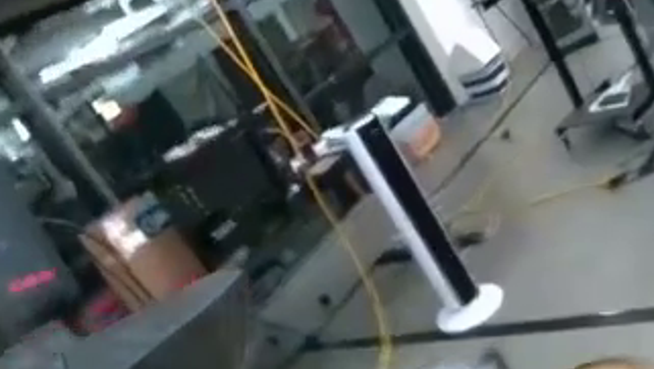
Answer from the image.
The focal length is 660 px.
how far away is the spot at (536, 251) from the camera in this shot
2.92 meters
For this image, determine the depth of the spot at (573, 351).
2.16 meters
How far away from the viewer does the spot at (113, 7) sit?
3.86 meters
